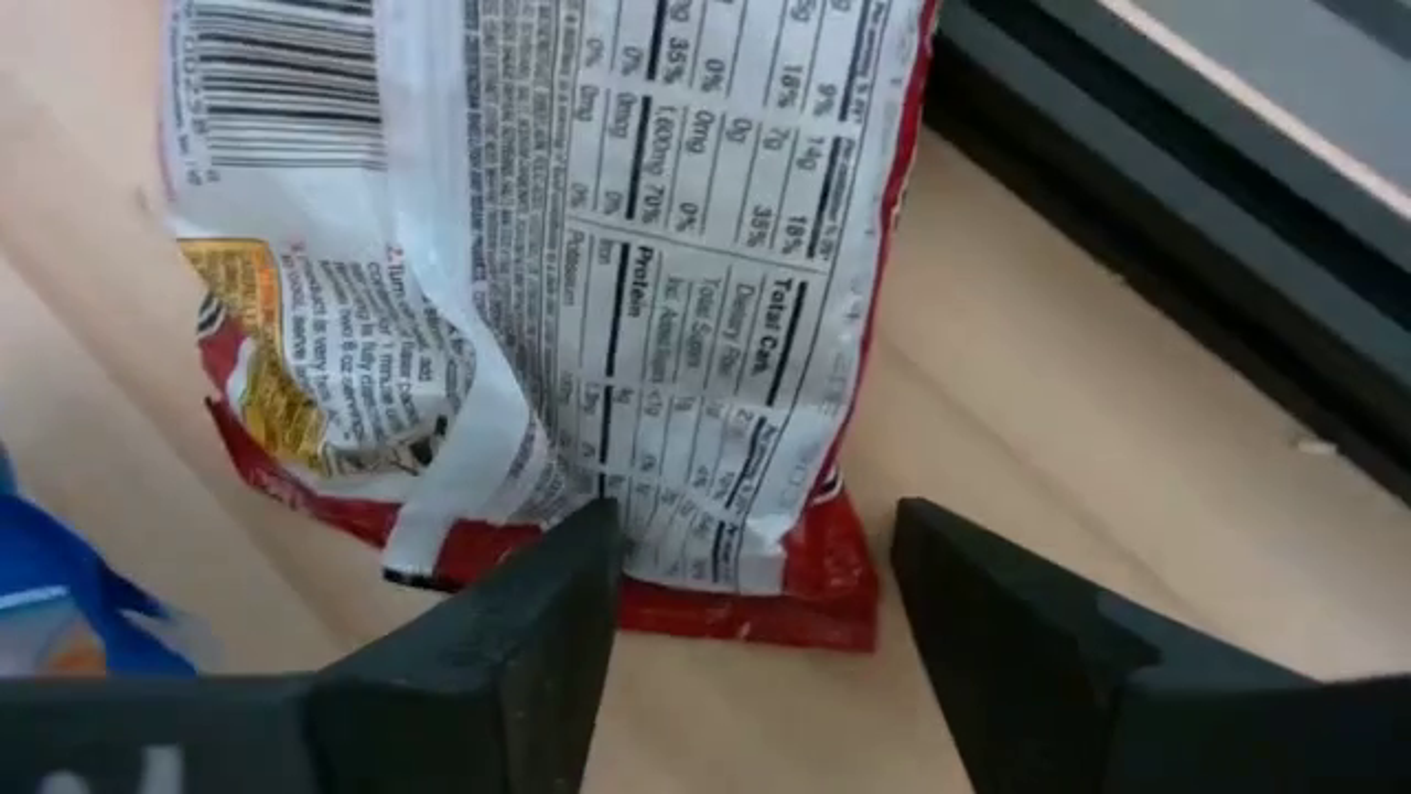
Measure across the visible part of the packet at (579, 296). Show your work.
Actual span: about 8.7 cm
Edges: (190, 262), (868, 322)
Span in the image = sqrt((868 - 190)^2 + (322 - 262)^2) = 681 px
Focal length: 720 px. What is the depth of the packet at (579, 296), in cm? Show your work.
Distance = focal length * actual span / span in the image = 720 * 8.7 / 681 = 9.2 cm
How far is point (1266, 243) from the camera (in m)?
0.102
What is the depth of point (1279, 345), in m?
0.105
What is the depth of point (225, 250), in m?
0.090
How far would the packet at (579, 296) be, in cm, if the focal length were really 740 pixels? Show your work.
Distance = focal length * actual span / span in the image = 740 * 8.7 / 681 = 9.5 cm
